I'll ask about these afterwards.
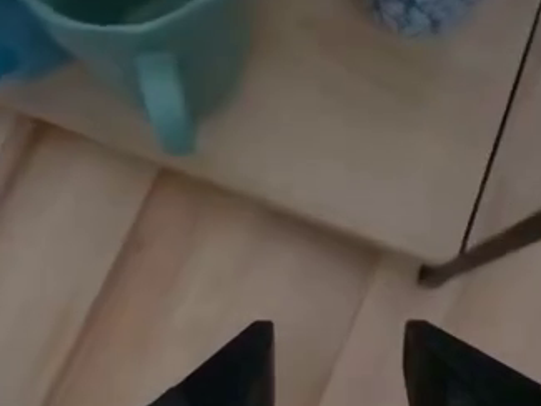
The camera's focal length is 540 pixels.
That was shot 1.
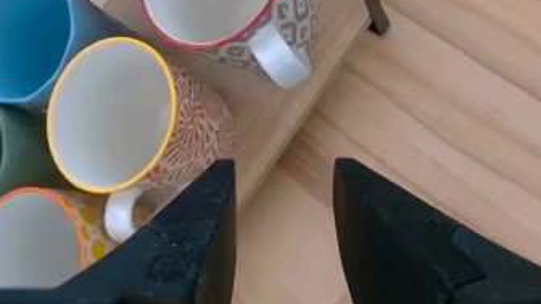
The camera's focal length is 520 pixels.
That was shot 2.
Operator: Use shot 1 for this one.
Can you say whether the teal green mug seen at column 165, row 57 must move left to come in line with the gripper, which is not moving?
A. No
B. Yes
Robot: A.
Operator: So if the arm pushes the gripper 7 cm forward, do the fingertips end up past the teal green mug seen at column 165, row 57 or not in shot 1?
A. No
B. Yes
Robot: A.
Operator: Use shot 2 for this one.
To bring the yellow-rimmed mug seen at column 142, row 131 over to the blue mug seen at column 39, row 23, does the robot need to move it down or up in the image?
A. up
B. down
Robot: A.
